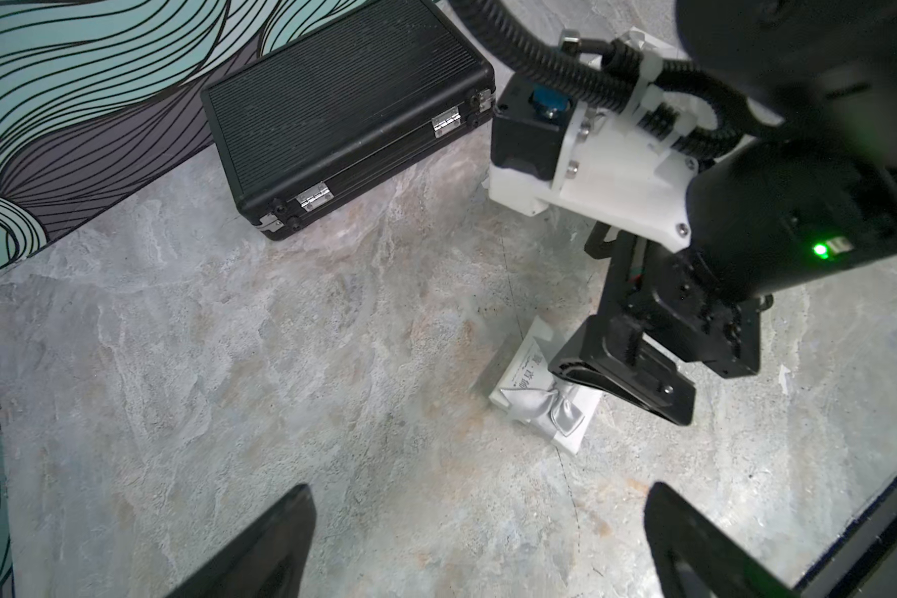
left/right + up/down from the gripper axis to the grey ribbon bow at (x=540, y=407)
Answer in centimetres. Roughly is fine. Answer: 5 cm to the right, then 9 cm down
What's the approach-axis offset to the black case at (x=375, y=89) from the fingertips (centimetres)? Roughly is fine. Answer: 36 cm
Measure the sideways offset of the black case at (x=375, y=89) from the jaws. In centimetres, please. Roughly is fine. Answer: 11 cm to the left
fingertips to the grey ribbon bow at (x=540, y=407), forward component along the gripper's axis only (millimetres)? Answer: 128 mm
